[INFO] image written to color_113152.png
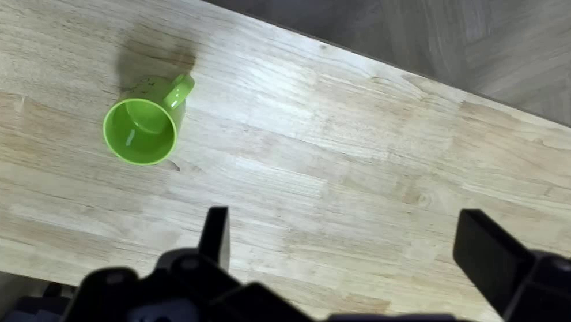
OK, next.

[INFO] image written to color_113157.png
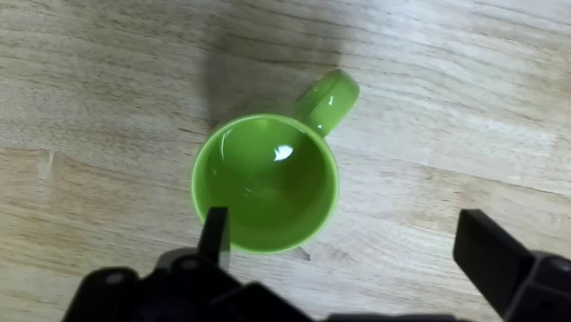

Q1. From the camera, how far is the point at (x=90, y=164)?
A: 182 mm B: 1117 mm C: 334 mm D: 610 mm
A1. C

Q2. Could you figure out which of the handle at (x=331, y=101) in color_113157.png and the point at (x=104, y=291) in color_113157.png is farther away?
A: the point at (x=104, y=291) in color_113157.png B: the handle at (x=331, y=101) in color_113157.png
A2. B

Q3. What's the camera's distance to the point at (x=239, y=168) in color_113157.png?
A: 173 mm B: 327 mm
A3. B

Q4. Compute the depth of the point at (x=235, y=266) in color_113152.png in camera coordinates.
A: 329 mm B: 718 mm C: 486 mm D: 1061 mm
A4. B

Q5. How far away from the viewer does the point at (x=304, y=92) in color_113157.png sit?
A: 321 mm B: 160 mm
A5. A

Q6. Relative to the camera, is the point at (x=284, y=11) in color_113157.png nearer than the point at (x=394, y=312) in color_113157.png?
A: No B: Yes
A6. B

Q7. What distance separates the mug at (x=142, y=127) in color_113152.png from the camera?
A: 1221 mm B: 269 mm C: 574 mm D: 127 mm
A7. C

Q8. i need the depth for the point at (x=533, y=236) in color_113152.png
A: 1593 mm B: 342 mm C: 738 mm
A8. C

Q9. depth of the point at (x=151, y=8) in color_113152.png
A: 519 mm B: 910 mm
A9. A

